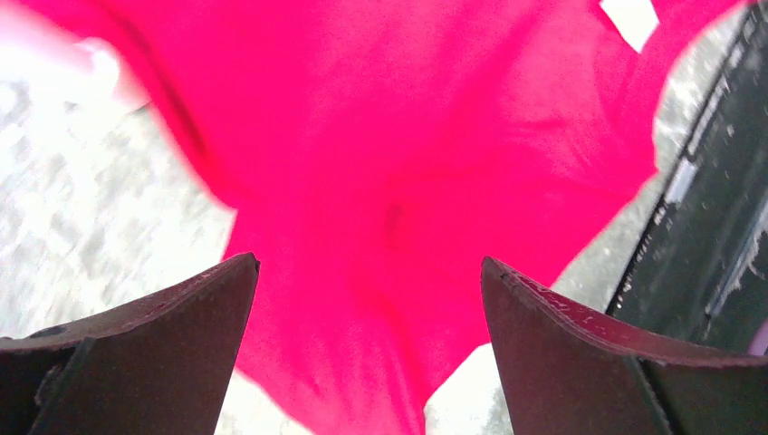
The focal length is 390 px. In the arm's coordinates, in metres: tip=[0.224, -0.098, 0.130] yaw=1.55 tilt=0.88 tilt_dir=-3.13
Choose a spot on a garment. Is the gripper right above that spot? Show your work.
Garment: pixel (414, 135)
Going straight down, the gripper lands at: (380, 243)
Gap right in the image ≈ 0.022 m
Gap up in the image ≈ 0.071 m
Image right, in the arm's axes = (cos(yaw), sin(yaw)) = (cos(1.55), sin(1.55)) = (0.021, 1.000)
Image up, in the arm's axes = (-sin(yaw), cos(yaw)) = (-1.000, 0.021)
Move = gap right × image right + gap up × image up = 0.022 × (0.021, 1.000) + 0.071 × (-1.000, 0.021) = (-0.071, 0.023) m
Target = tip + move = (0.224, -0.098) + (-0.071, 0.023) = (0.153, -0.075) m
Length of the move = √((-0.071)² + 0.023²) = 0.075 m
Lined up (within 0.02 m)? 0.075 ≥ 0.02, so no
